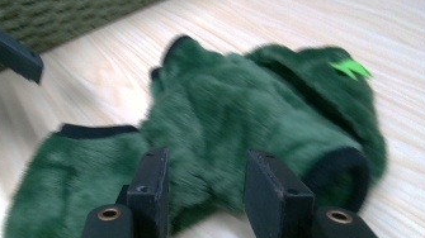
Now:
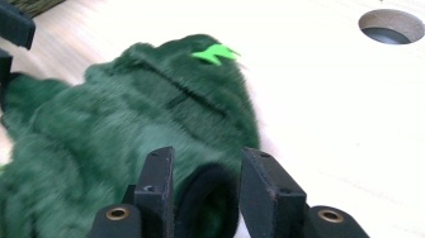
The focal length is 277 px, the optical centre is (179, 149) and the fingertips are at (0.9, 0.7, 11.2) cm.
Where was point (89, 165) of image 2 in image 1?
[212, 129]
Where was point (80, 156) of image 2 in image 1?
[205, 121]
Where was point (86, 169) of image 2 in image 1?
[210, 132]
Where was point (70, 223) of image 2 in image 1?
[195, 173]
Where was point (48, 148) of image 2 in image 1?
[180, 109]
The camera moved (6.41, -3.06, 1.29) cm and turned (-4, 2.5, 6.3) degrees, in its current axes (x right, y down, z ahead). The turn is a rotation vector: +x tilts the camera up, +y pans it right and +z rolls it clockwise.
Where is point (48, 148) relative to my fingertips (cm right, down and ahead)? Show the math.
Match in image 1: (180, 109)
Lens distortion: small
With the camera's turn undone = (180, 109) rotated by (4, -2.5, -6.3) degrees = (162, 90)
Disparity in x = 162 - 48 = 114 px
Pixels from centre = 162 - 179 = -17 px
Depth = (focal length · move right - pixels from centre · move ahead) / disparity = (277 · 6.41 - (-17) · 1.29) / 114 = (1775.57 - (-21.93)) / 114 = 1797.5 / 114 = 15.8 cm
Right of the camera = (x - centre x) · depth / focal length = (48 - 179) · 15.8 / 277 = -7.5 cm
Down from the camera = (y - centre y) · depth / focal length = (148 - 149) · 15.8 / 277 = -0.1 cm
From the fingertips = (right, down, depth) - fingertips = (-7.5, -0.1, 15.8) - (0.9, 0.7, 11.2) = (-8.4, -0.8, 4.6) cm
Would closing now pinch that exact spot? no
